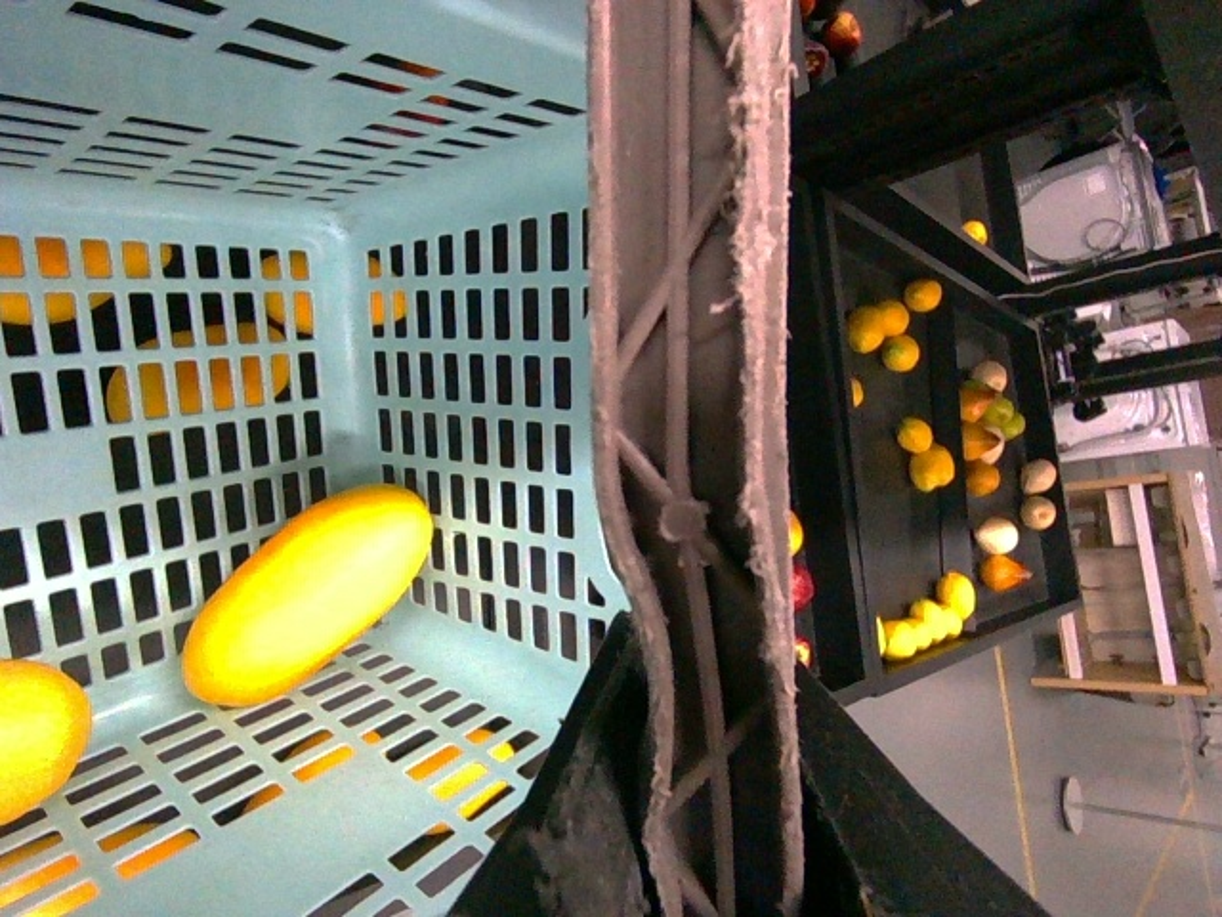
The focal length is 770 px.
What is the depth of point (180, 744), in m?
0.292
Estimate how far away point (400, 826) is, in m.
0.258
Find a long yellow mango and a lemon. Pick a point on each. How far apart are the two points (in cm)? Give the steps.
Long yellow mango: pixel (304, 593), depth ≈ 30.1 cm
Lemon: pixel (29, 736), depth ≈ 23.9 cm
Difference in the image plane ≈ 7.2 cm
Depth difference = 30.1 − 23.9 = 6.2 cm
Total distance = √(difference in the image plane² + depth difference²) = √(7.2² + 6.2²) = 9.5 cm
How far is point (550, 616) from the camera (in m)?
0.316
